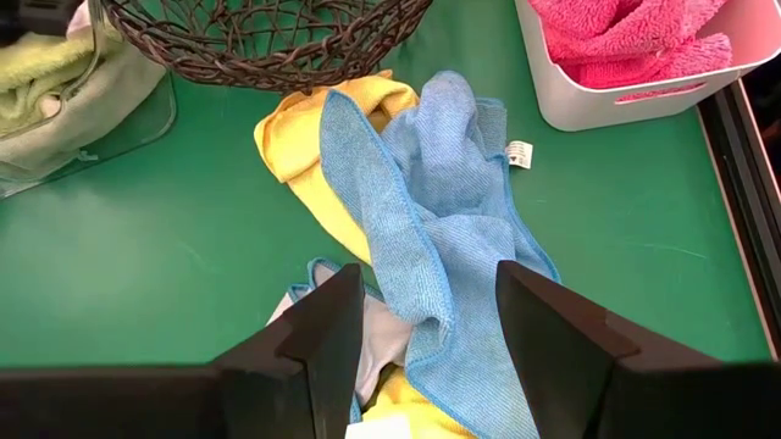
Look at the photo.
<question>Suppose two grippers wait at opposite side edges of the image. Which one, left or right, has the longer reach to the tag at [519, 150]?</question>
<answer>Left</answer>
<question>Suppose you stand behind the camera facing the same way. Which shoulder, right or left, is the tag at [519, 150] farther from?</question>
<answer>Left</answer>
